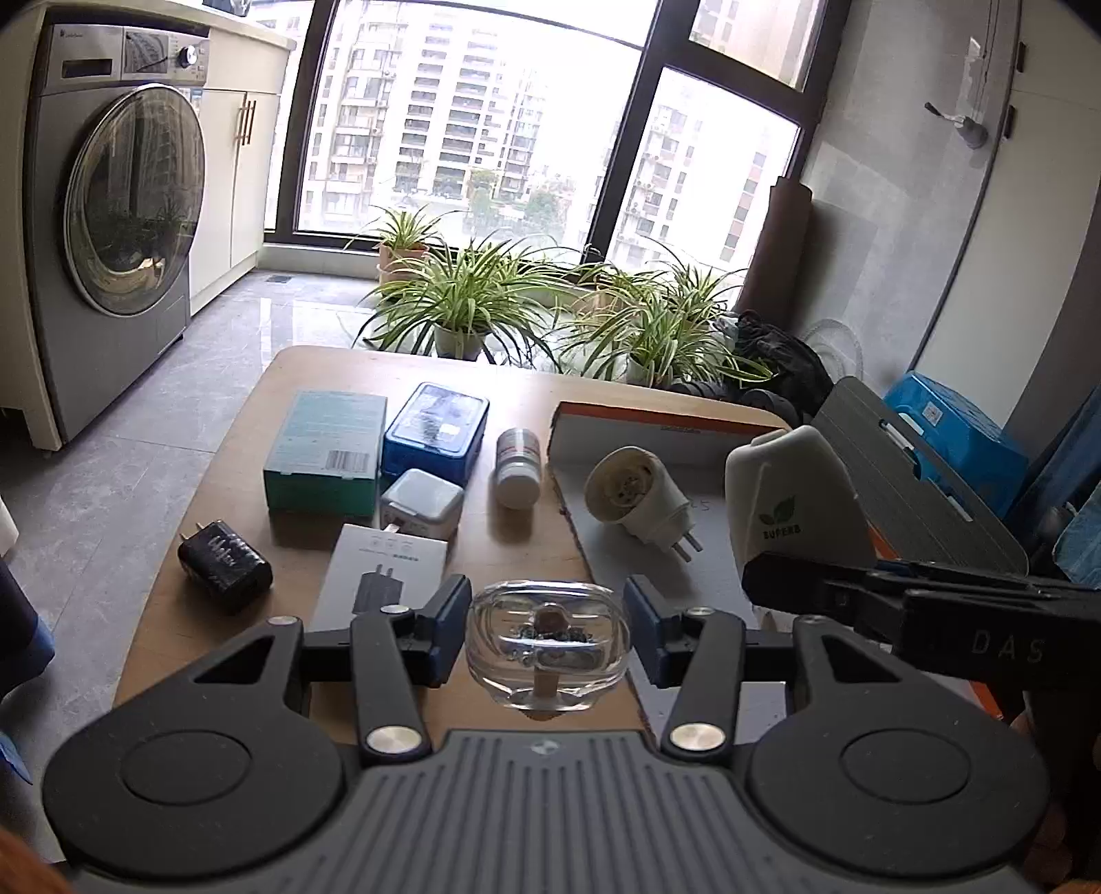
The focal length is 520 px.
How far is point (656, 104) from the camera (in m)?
1.496
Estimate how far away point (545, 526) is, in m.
0.335
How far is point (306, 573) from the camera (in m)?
0.255
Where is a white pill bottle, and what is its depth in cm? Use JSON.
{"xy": [518, 468], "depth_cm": 33.0}
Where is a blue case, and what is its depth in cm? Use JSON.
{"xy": [434, 430], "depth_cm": 33.5}
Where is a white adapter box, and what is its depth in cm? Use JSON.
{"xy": [382, 575], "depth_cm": 23.8}
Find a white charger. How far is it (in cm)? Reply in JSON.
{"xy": [420, 506], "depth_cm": 28.1}
